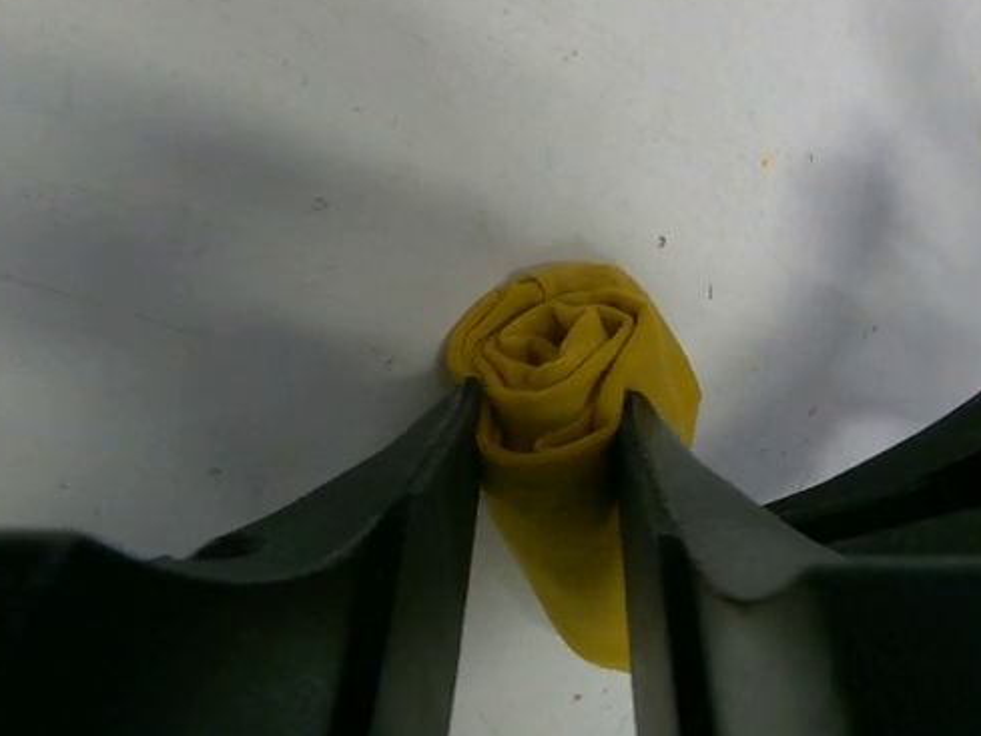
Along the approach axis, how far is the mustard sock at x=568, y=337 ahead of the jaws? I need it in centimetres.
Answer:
1.0cm
